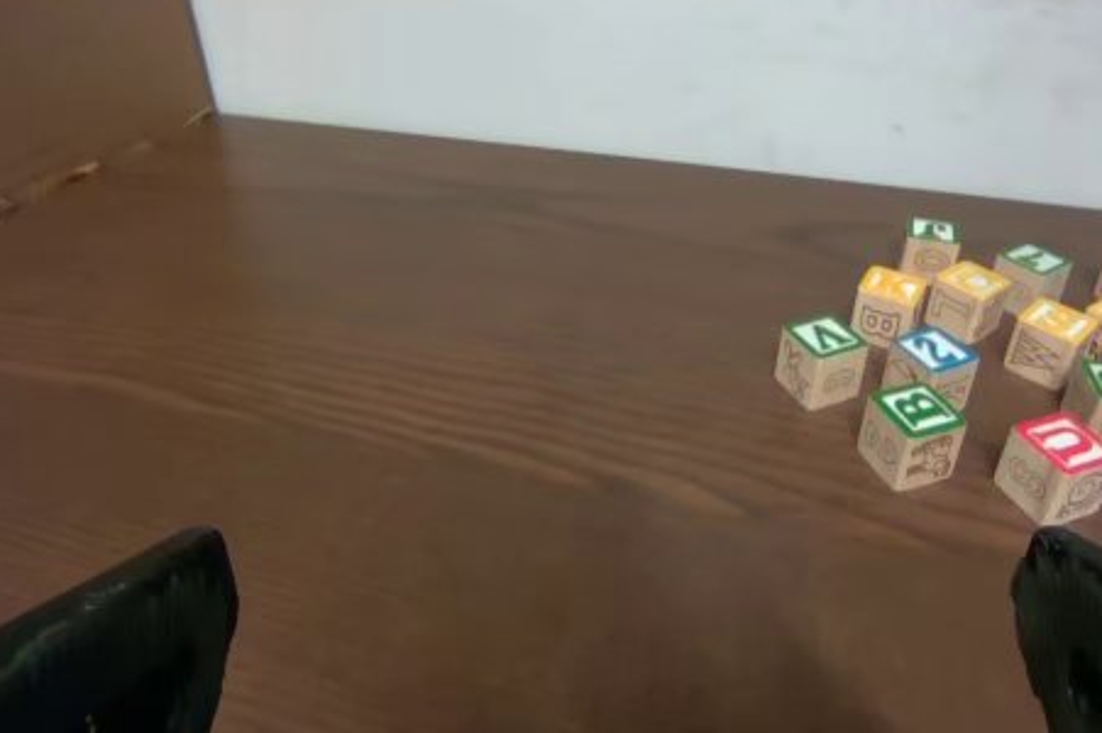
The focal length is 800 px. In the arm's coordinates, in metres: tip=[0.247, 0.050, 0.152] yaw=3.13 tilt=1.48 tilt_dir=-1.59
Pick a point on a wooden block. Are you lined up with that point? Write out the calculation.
Wooden block: at (822, 355)
Spot straight below the gripper: below the picture
Offset right in the picture ≈ 0.095 m
Offset up in the picture ≈ 0.228 m
Picture right, in the arm's axes = (cos(yaw), sin(yaw)) = (cos(3.13), sin(3.13)) = (-1.000, 0.012)
Picture up, in the arm's axes = (-sin(yaw), cos(yaw)) = (-0.012, -1.000)
Move = offset right × picture right + offset up × picture up = 0.095 × (-1.000, 0.012) + 0.228 × (-0.012, -1.000) = (-0.098, -0.227) m
New position = tip + move = (0.247, 0.050) + (-0.098, -0.227) = (0.149, -0.177) m
Distance to move = √((-0.098)² + (-0.227)²) = 0.247 m
Lined up (within 0.02 m)? 0.247 ≥ 0.02, so no
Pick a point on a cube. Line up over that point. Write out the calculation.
Cube: at (915, 426)
Spot straight below the gripper: below the picture
Offset right in the picture ≈ 0.124 m
Offset up in the picture ≈ 0.181 m
Picture right, in the arm's axes = (cos(yaw), sin(yaw)) = (cos(3.13), sin(3.13)) = (-1.000, 0.012)
Picture up, in the arm's axes = (-sin(yaw), cos(yaw)) = (-0.012, -1.000)
Move = offset right × picture right + offset up × picture up = 0.124 × (-1.000, 0.012) + 0.181 × (-0.012, -1.000) = (-0.126, -0.180) m
New position = tip + move = (0.247, 0.050) + (-0.126, -0.180) = (0.121, -0.130) m
Distance to move = √((-0.126)² + (-0.180)²) = 0.220 m
Lined up to begin with (within 0.02 m)? 0.220 ≥ 0.02, so no
